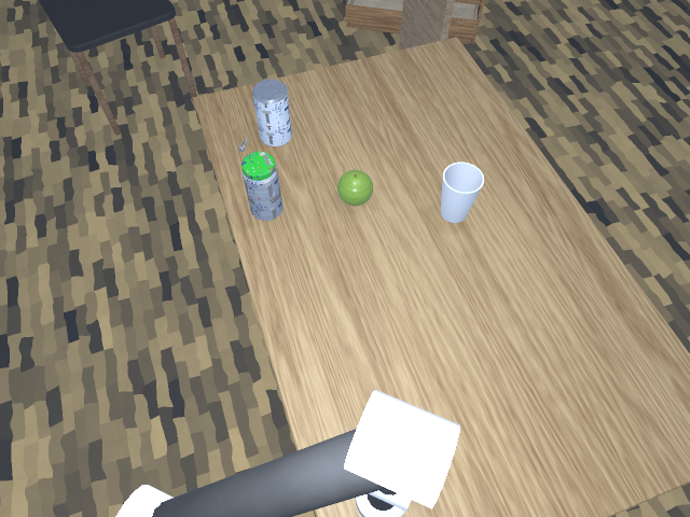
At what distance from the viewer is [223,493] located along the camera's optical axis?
1.354ft

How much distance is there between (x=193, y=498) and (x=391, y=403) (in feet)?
0.659

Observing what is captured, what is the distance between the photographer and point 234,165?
1.075 meters

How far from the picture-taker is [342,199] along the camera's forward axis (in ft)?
3.280

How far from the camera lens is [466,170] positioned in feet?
3.147

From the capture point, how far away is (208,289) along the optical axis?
2003 millimetres

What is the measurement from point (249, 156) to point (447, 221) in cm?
37.8

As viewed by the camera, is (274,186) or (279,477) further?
(274,186)

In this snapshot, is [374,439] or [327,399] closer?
[374,439]

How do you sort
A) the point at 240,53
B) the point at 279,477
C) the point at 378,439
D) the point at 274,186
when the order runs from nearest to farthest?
the point at 378,439, the point at 279,477, the point at 274,186, the point at 240,53

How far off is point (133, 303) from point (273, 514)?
1.738 m

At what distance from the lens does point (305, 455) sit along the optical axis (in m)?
0.381

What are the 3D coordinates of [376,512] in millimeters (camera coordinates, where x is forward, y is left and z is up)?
(710, -42, -333)

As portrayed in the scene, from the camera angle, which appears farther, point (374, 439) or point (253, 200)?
point (253, 200)

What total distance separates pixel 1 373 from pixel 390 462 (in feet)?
6.335

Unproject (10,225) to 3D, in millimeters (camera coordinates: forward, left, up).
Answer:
(2152, 1332, 131)

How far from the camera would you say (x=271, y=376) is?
1.827 metres

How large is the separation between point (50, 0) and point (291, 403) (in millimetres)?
2157

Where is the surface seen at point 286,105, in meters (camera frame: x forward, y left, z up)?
(1.027, 0.112, 0.292)

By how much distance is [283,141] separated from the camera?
1090 millimetres

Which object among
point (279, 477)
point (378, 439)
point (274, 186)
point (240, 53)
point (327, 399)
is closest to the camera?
point (378, 439)

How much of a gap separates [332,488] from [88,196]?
218.3cm

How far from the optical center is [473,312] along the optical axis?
2.966 feet
